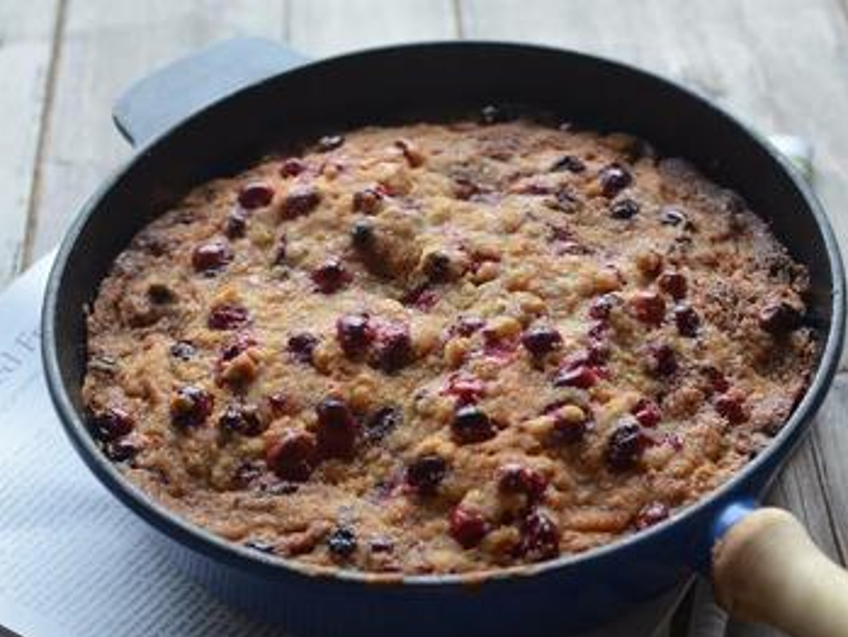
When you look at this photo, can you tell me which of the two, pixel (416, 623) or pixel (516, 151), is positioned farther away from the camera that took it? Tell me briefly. Pixel (516, 151) is more distant.
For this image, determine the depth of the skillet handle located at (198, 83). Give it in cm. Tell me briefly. The depth is 80 cm.
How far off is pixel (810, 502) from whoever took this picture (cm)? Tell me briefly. The camera is 73 cm from pixel (810, 502).
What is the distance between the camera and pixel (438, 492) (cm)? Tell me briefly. Estimated at 64 cm.
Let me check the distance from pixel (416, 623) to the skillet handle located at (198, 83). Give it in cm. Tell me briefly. They're about 28 cm apart.
